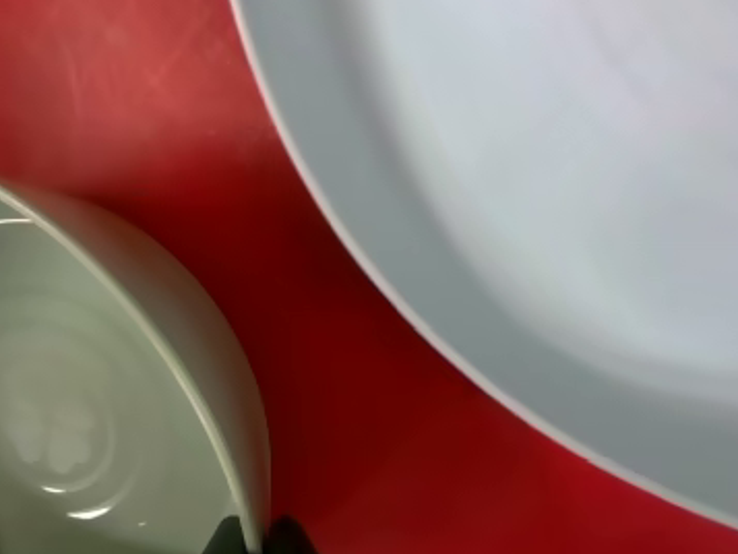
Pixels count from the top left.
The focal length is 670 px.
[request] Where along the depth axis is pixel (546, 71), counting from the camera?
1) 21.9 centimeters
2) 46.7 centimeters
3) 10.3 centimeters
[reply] 3) 10.3 centimeters
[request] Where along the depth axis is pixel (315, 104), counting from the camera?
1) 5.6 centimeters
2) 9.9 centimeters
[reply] 2) 9.9 centimeters
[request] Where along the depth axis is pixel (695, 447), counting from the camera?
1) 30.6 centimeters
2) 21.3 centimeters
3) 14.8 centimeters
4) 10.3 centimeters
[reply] 4) 10.3 centimeters
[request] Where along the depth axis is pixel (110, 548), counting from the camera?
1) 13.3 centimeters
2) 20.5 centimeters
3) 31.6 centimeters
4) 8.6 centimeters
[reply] 1) 13.3 centimeters
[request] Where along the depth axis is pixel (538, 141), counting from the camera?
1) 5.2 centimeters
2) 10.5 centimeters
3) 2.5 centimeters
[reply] 2) 10.5 centimeters
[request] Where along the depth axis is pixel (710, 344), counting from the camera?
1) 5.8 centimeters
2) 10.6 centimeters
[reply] 2) 10.6 centimeters
